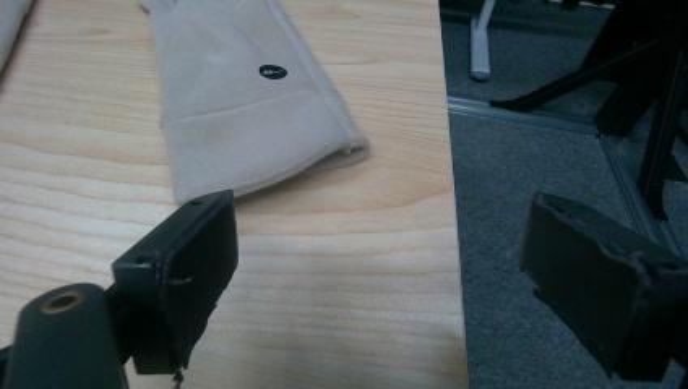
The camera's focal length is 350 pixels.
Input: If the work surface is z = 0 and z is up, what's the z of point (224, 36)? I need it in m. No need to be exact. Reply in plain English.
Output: It's 0.02m up.
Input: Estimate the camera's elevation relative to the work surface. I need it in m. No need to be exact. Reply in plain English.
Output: The camera is at 0.12m.
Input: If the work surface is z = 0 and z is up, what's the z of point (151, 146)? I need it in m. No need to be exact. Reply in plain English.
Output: It's 0.00m up.
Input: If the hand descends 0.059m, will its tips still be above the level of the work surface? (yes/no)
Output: no
